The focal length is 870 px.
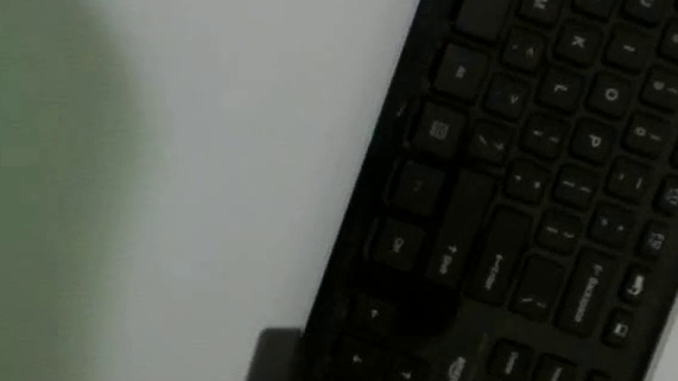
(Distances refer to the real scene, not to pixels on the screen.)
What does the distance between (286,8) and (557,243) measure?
13.9 cm

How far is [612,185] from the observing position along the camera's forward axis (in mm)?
330

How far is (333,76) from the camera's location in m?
0.347

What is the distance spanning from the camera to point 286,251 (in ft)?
1.152

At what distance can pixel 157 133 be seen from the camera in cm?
34.7

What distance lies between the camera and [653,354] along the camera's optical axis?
347 millimetres

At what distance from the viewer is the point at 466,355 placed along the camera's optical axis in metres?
0.343

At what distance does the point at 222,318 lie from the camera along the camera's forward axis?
1.152 feet

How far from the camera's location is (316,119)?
34.8 centimetres

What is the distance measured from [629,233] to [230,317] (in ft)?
0.530

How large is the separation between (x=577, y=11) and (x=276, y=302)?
0.161m

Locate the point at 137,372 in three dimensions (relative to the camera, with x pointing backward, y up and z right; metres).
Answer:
(-0.350, -0.074, -0.082)

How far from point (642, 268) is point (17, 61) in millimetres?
255

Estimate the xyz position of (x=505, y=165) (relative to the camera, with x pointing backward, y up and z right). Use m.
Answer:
(-0.331, 0.009, 0.063)

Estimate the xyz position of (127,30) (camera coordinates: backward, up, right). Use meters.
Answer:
(-0.344, 0.061, -0.081)

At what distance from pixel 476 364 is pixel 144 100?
0.167m

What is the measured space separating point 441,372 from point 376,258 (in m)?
0.054

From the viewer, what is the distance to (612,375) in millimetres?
342
